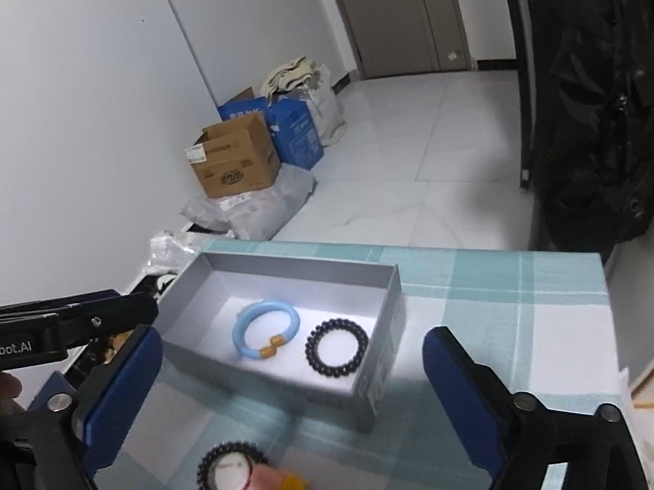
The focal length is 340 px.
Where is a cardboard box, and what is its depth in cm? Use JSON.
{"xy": [234, 157], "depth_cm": 110.5}
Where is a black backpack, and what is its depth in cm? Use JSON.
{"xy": [576, 137], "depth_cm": 26.9}
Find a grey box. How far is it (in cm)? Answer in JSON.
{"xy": [200, 307], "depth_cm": 30.4}
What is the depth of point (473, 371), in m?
0.078
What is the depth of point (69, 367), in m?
0.836
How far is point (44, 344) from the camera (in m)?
0.102
